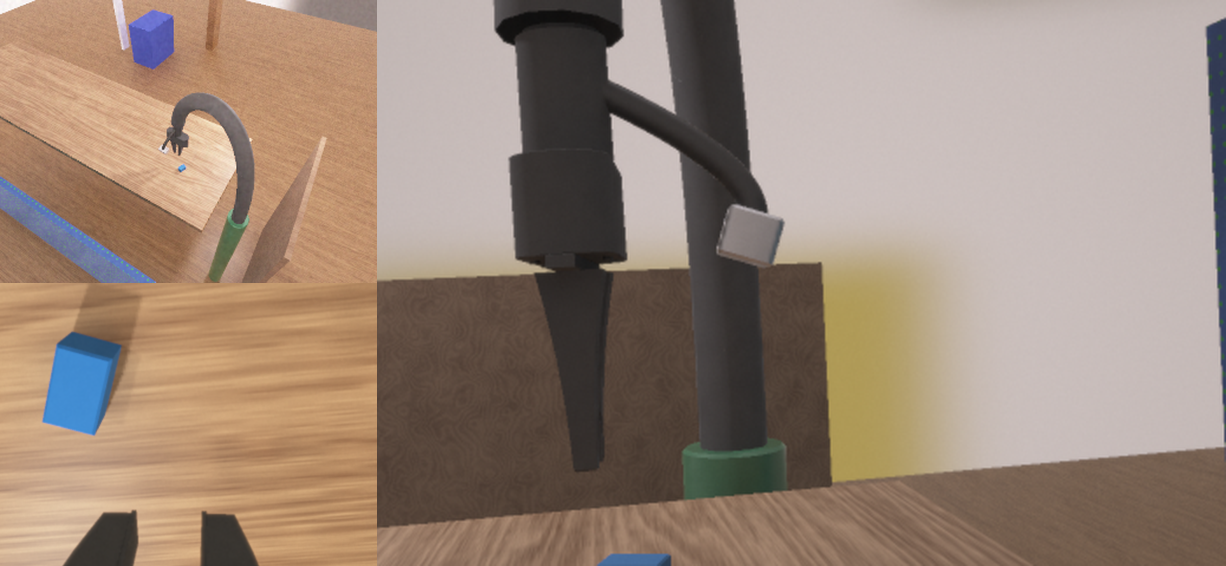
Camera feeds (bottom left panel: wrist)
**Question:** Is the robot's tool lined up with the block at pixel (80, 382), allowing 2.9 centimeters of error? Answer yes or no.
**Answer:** No.

